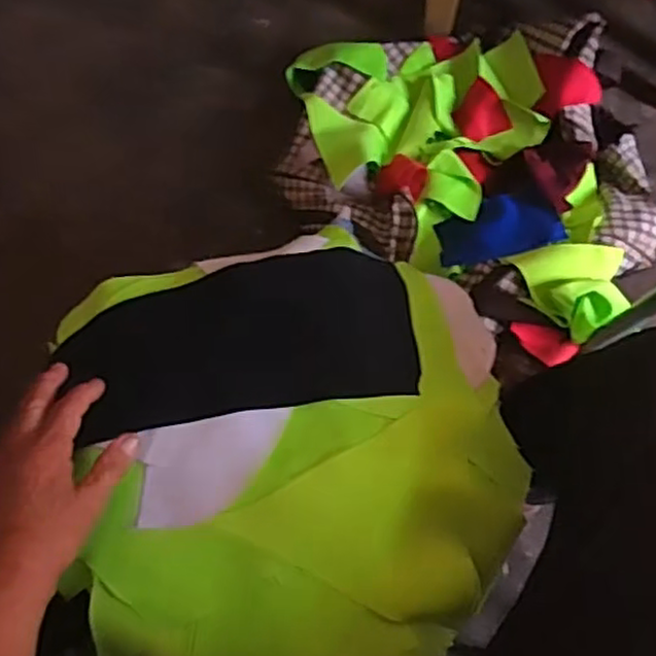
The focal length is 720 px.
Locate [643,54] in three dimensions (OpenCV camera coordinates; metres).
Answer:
(0.489, -0.426, 1.118)

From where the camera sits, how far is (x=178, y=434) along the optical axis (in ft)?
1.75

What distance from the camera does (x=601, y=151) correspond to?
3.097 ft

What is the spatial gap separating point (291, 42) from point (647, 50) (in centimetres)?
55.1

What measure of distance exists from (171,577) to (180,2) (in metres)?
0.93

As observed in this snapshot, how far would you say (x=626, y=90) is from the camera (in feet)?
3.50

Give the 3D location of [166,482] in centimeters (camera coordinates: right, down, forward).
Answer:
(-11.7, 11.1, 52.2)

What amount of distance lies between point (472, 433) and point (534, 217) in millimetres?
436

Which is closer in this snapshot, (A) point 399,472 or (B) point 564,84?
(A) point 399,472

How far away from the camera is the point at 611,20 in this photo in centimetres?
111.8

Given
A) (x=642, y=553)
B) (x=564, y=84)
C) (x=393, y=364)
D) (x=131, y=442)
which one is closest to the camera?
(x=642, y=553)

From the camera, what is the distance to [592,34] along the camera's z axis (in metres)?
0.94

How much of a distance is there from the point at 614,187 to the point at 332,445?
634 millimetres

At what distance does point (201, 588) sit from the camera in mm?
504

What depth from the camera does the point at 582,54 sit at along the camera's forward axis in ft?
3.09

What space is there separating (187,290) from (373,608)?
11.26 inches

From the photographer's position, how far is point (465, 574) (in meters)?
0.52

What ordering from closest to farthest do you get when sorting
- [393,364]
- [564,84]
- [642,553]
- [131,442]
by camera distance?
1. [642,553]
2. [131,442]
3. [393,364]
4. [564,84]

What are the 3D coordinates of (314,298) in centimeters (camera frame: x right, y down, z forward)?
(-1.1, -2.4, 58.5)

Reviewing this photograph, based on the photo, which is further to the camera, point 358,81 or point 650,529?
point 358,81

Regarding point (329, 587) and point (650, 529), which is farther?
point (329, 587)

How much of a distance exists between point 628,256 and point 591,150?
143mm

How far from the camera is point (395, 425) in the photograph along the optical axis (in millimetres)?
527
